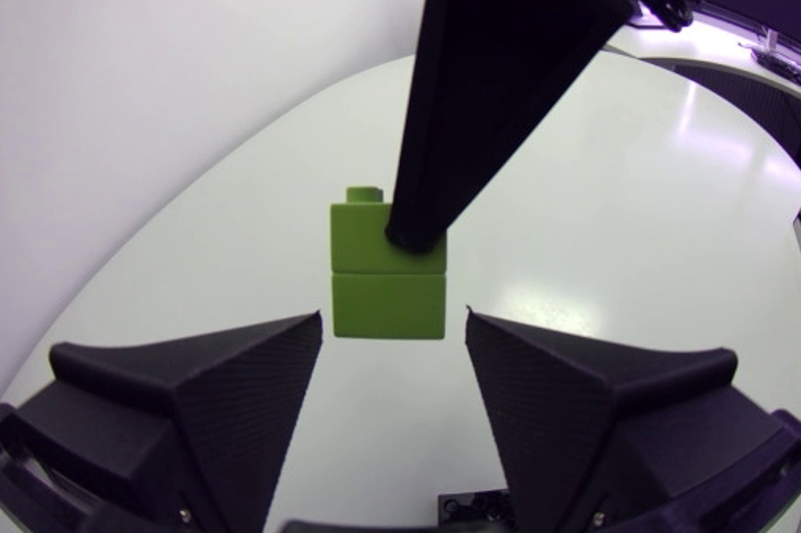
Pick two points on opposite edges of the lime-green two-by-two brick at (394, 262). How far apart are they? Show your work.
Actual span ≈ 3.1 cm
Endpoints: (331, 262), (445, 262)
Span in the image = 445 - 331 = 114 px
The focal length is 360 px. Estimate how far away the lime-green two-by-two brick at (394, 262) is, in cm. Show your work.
Distance from the camera = focal length * actual span / span in the image = 360 * 3.1 / 114 = 9.8 cm
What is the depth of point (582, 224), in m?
0.31
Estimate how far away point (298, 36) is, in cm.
64.4
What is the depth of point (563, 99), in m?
0.50
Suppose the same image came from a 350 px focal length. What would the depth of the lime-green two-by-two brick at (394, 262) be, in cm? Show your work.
Distance from the camera = focal length * actual span / span in the image = 350 * 3.1 / 114 = 9.5 cm
